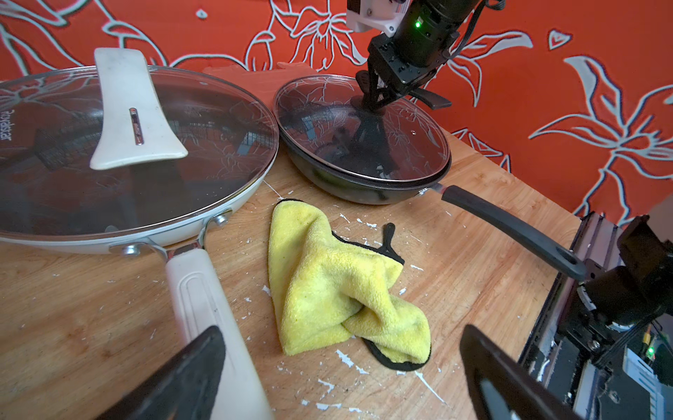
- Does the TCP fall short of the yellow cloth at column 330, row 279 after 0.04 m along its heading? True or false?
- True.
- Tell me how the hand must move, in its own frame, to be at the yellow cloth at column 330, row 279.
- 9 mm to the left / 67 mm down / 101 mm forward.
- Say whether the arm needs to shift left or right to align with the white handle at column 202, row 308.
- Left.
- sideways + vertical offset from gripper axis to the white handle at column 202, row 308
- 88 mm to the left / 36 mm down.
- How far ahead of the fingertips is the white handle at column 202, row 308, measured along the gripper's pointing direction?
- 43 mm.
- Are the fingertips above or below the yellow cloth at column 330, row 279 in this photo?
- Below.
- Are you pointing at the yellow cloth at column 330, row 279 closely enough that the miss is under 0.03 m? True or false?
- False.
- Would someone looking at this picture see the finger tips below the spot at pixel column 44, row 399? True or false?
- False.
